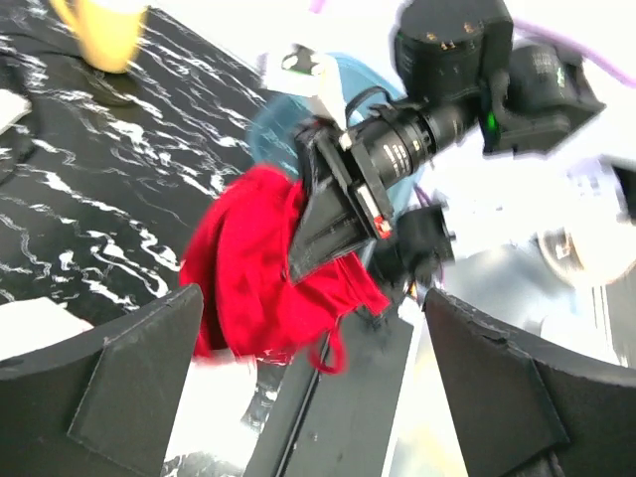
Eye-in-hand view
* **nearest pick (the spot at pixel (556, 247), the bra located at (247, 268)):** The bra located at (247, 268)
* **which farther the spot at pixel (465, 208) or the spot at pixel (97, 422):** The spot at pixel (465, 208)
* **range to the spot at pixel (311, 22):** 0.68 m
